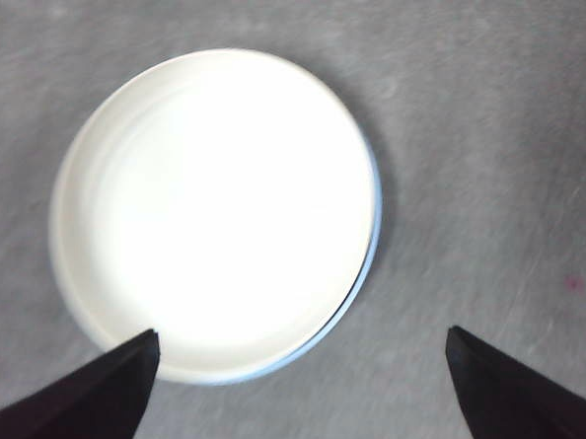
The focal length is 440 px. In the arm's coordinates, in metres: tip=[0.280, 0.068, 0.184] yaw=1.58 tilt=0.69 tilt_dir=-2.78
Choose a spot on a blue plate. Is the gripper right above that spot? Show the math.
Blue plate: pixel (370, 258)
Where the gripper would land: (372, 351)
Gap right in the image ≈ 0.003 m
Gap up in the image ≈ 0.053 m
Image right, in the arm's axes = (cos(yaw), sin(yaw)) = (cos(1.58), sin(1.58)) = (-0.009, 1.000)
Image up, in the arm's axes = (-sin(yaw), cos(yaw)) = (-1.000, -0.009)
Move = gap right * image right + gap up * image up = 0.003 * (-0.009, 1.000) + 0.053 * (-1.000, -0.009) = (-0.053, 0.003) m
New position = tip + move = (0.280, 0.068) + (-0.053, 0.003) = (0.227, 0.071) m
Distance to move = sqrt((-0.053)^2 + 0.003^2) = 0.053 m
Lined up (within 0.02 m)? 0.053 >= 0.02, so no
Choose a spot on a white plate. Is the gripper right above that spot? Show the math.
White plate: pixel (217, 206)
Where the gripper would land: (372, 351)
Gap right in the image ≈ -0.103 m
Gap up in the image ≈ 0.097 m
Image right, in the arm's axes = (cos(yaw), sin(yaw)) = (cos(1.58), sin(1.58)) = (-0.009, 1.000)
Image up, in the arm's axes = (-sin(yaw), cos(yaw)) = (-1.000, -0.009)
Move = gap right * image right + gap up * image up = -0.103 * (-0.009, 1.000) + 0.097 * (-1.000, -0.009) = (-0.096, -0.104) m
New position = tip + move = (0.280, 0.068) + (-0.096, -0.104) = (0.184, -0.036) m
Distance to move = sqrt((-0.096)^2 + (-0.104)^2) = 0.142 m
Lined up (within 0.02 m)? 0.142 >= 0.02, so no
